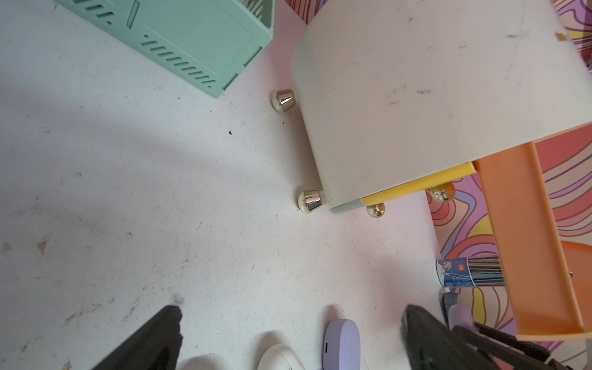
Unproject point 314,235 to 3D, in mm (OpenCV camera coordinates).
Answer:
(23, 59, 295)

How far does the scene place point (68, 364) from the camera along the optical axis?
0.119 metres

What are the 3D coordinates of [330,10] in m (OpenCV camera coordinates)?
(0.030, -0.145, 0.210)

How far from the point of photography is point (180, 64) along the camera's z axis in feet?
0.664

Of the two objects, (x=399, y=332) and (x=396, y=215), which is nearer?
(x=399, y=332)

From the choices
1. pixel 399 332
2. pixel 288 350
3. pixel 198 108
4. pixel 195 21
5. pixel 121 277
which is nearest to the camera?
pixel 121 277

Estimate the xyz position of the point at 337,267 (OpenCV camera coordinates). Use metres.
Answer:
(0.055, 0.102, 0.311)

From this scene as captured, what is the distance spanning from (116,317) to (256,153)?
0.173 m

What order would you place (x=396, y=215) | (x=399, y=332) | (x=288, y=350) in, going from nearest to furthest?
(x=288, y=350)
(x=399, y=332)
(x=396, y=215)

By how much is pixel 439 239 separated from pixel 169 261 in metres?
0.813

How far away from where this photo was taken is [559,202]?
60.3 centimetres

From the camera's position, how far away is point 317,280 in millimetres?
275

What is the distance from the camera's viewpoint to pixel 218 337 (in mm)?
177

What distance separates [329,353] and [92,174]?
0.257 m

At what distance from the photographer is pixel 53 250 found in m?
0.127

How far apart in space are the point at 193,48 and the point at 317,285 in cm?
25.2

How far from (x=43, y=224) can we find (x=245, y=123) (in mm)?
178

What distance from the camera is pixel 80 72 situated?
15.9 cm

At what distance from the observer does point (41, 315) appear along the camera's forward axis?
0.385 ft

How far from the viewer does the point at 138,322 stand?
0.145 metres

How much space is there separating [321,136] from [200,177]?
0.123 meters

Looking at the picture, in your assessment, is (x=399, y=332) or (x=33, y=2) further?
(x=399, y=332)

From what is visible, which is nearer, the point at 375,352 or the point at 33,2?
the point at 33,2
